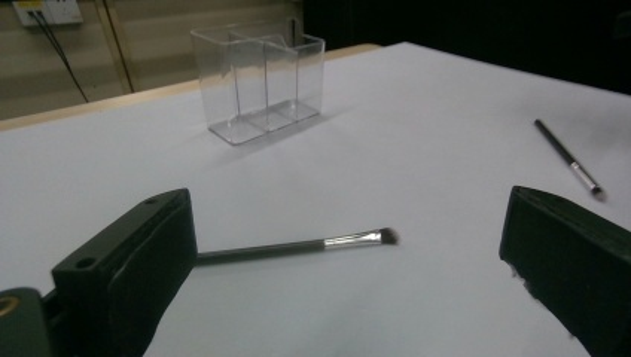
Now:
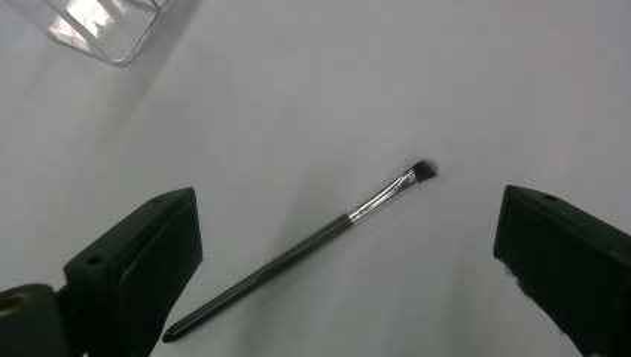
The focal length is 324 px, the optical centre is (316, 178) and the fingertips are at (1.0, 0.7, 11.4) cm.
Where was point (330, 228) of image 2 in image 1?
[307, 243]
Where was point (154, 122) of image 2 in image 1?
[233, 170]
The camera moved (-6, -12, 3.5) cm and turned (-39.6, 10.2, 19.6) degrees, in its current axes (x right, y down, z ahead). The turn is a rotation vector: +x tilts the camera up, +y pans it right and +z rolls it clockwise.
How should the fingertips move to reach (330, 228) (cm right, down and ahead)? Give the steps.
In image 1: (307, 243)
Lens distortion: small
Without the rotation = (307, 243) rotated by (39.6, -10.2, -19.6) degrees = (225, 18)
Shift in y = 18 - 228 = -210 px
Pixels from centre = 18 - 178 = -160 px
Depth = (focal length · move down - pixels from centre · move ahead) / shift = (324 · (-12) - (-160) · 3.5) / (-210) = (-3888 - (-560)) / (-210) = -3328 / (-210) = 15.8 cm
Right of the camera = (x - centre x) · depth / focal length = (330 - 316) · 15.8 / 324 = 0.7 cm
Down from the camera = (y - centre y) · depth / focal length = (228 - 178) · 15.8 / 324 = 2.4 cm
From the fingertips = (right, down, depth) - fingertips = (0.7, 2.4, 15.8) - (1.0, 0.7, 11.4) = (-0.3, 1.7, 4.4) cm
Would the fingertips close on that exact spot? no
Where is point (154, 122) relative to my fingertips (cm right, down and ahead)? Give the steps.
In image 1: (233, 170)
Lens distortion: small
Without the rotation = (233, 170) rotated by (39.6, -10.2, -19.6) degrees = (87, -51)
Shift in y = -51 - 122 = -173 px
Pixels from centre = -51 - 178 = -229 px
Depth = (focal length · move down - pixels from centre · move ahead) / shift = (324 · (-12) - (-229) · 3.5) / (-173) = (-3888 - (-801.5)) / (-173) = -3086.5 / (-173) = 17.8 cm
Right of the camera = (x - centre x) · depth / focal length = (154 - 316) · 17.8 / 324 = -8.9 cm
Down from the camera = (y - centre y) · depth / focal length = (122 - 178) · 17.8 / 324 = -3.1 cm
From the fingertips = (right, down, depth) - fingertips = (-8.9, -3.1, 17.8) - (1.0, 0.7, 11.4) = (-9.9, -3.8, 6.4) cm
Would the fingertips close on that exact spot? no
